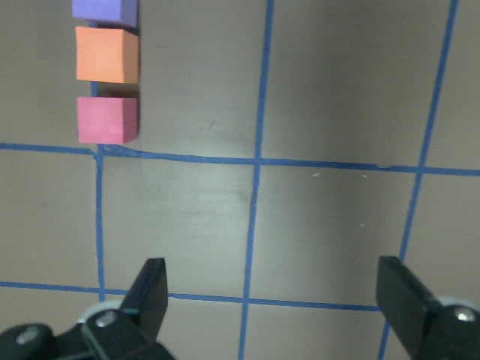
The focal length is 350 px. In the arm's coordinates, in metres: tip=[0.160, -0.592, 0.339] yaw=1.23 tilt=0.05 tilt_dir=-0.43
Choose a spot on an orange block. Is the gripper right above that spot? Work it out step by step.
Orange block: at (107, 52)
Going straight down, the gripper lands at: (260, 144)
Gap right in the picture ≈ -0.178 m
Gap up in the picture ≈ 0.122 m
Picture right, in the arm's axes = (cos(yaw), sin(yaw)) = (cos(1.23), sin(1.23)) = (0.334, 0.942)
Picture up, in the arm's axes = (-sin(yaw), cos(yaw)) = (-0.942, 0.334)
Move = gap right · picture right + gap up · picture up = -0.178 · (0.334, 0.942) + 0.122 · (-0.942, 0.334) = (-0.174, -0.127) m
Goal = tip + move = (0.160, -0.592) + (-0.174, -0.127) = (-0.014, -0.719) m
Distance to move = √((-0.174)² + (-0.127)²) = 0.215 m
Lined up (within 0.02 m)? 0.215 ≥ 0.02, so no
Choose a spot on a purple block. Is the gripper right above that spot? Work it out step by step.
Purple block: at (117, 13)
Going straight down, the gripper lands at: (260, 144)
Gap right in the picture ≈ -0.160 m
Gap up in the picture ≈ 0.163 m
Picture right, in the arm's axes = (cos(yaw), sin(yaw)) = (cos(1.23), sin(1.23)) = (0.334, 0.942)
Picture up, in the arm's axes = (-sin(yaw), cos(yaw)) = (-0.942, 0.334)
Move = gap right · picture right + gap up · picture up = -0.160 · (0.334, 0.942) + 0.163 · (-0.942, 0.334) = (-0.207, -0.096) m
Goal = tip + move = (0.160, -0.592) + (-0.207, -0.096) = (-0.047, -0.688) m
Distance to move = √((-0.207)² + (-0.096)²) = 0.228 m
Lined up (within 0.02 m)? 0.228 ≥ 0.02, so no
